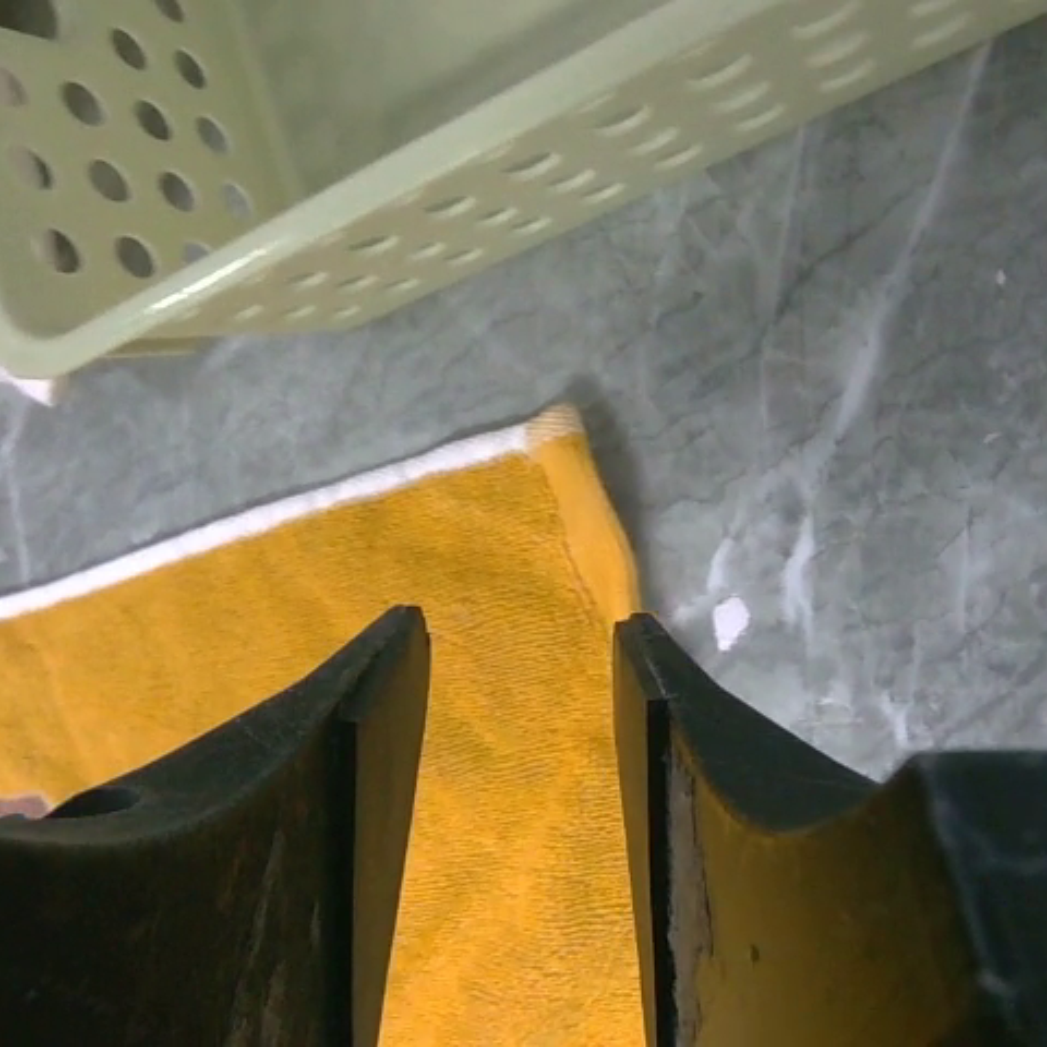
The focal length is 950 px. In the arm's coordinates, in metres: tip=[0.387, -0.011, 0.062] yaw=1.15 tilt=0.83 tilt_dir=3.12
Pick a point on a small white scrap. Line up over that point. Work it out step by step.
Small white scrap: at (731, 611)
Where the gripper would land: (626, 580)
Error right in the picture ≈ 0.022 m
Error up in the picture ≈ -0.005 m
Picture right, in the arm's axes = (cos(yaw), sin(yaw)) = (cos(1.15), sin(1.15)) = (0.408, 0.913)
Picture up, in the arm's axes = (-sin(yaw), cos(yaw)) = (-0.913, 0.408)
Move = error right × picture right + error up × picture up = 0.022 × (0.408, 0.913) + (-0.005) × (-0.913, 0.408) = (0.014, 0.018) m
Target = tip + move = (0.387, -0.011) + (0.014, 0.018) = (0.401, 0.007) m
Distance to move = √(0.014² + 0.018²) = 0.023 m
Lined up before moving (within 0.02 m)? 0.023 ≥ 0.02, so no
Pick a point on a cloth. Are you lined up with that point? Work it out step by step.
Cloth: at (7, 703)
Where the gripper would land: (626, 580)
Error right in the picture ≈ -0.192 m
Error up in the picture ≈ -0.052 m
Picture right, in the arm's axes = (cos(yaw), sin(yaw)) = (cos(1.15), sin(1.15)) = (0.408, 0.913)
Picture up, in the arm's axes = (-sin(yaw), cos(yaw)) = (-0.913, 0.408)
Move = error right × picture right + error up × picture up = -0.192 × (0.408, 0.913) + (-0.052) × (-0.913, 0.408) = (-0.031, -0.197) m
Target = tip + move = (0.387, -0.011) + (-0.031, -0.197) = (0.356, -0.208) m
Distance to move = √((-0.031)² + (-0.197)²) = 0.199 m
Lined up (within 0.02 m)? 0.199 ≥ 0.02, so no
